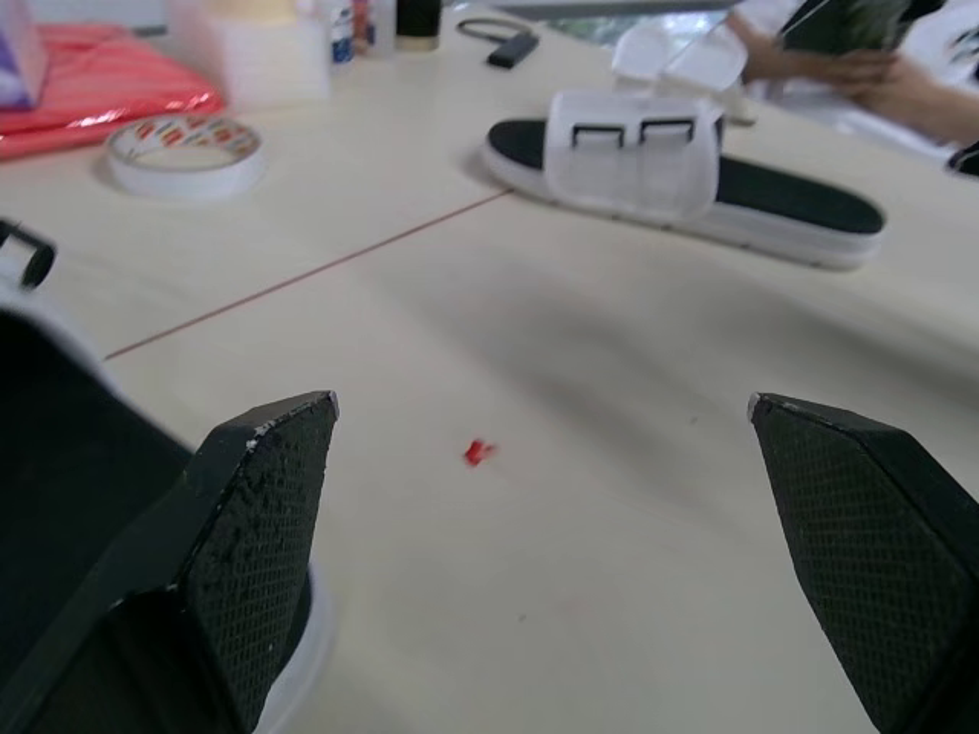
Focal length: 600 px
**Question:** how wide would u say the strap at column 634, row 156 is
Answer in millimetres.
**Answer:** 72

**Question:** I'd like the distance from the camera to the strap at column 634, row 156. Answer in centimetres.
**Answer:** 36.3

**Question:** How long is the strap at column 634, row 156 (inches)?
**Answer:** 4.1

